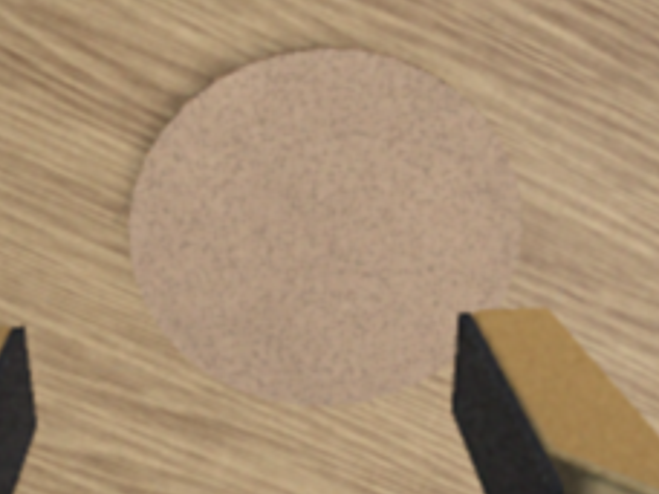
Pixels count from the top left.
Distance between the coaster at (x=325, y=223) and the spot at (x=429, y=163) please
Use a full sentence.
The estimated distance from the spot at (x=429, y=163) to the coaster at (x=325, y=223) is 2.8 cm.
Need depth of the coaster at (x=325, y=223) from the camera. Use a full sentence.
Measured from the camera, the coaster at (x=325, y=223) is 19.0 cm away.
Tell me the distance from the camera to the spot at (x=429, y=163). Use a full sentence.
The spot at (x=429, y=163) has a depth from the camera of 18.5 cm.
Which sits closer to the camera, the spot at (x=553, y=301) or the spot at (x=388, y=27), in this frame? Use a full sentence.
Between the spot at (x=553, y=301) and the spot at (x=388, y=27), the lens is nearest to the spot at (x=388, y=27).
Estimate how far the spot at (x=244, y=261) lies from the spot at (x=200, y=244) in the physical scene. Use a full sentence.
The distance of the spot at (x=200, y=244) from the spot at (x=244, y=261) is about 1.1 cm.
